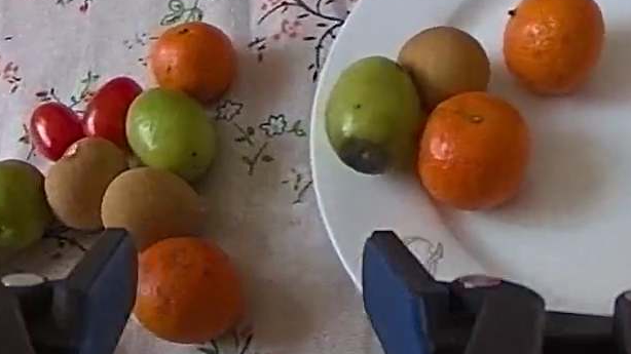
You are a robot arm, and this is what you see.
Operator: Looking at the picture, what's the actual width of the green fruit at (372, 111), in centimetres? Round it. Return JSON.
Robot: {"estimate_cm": 3}
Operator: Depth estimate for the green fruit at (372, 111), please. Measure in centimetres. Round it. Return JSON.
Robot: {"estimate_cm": 21}
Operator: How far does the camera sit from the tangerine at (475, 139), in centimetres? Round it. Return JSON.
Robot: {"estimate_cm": 20}
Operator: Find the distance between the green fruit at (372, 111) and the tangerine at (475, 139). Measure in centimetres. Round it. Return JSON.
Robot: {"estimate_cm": 3}
